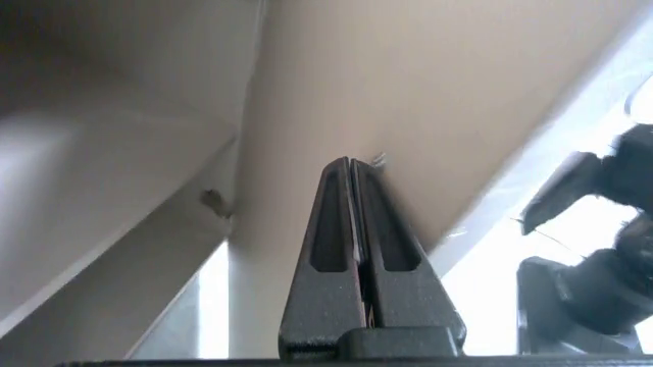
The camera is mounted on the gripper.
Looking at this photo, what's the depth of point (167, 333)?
About 64.9 cm.
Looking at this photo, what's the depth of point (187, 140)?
About 47.9 cm.
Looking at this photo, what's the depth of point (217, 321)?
About 70.5 cm.
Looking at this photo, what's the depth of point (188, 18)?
About 43.4 cm.
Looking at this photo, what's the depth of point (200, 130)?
About 50.0 cm.
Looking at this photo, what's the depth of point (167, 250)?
About 63.5 cm.
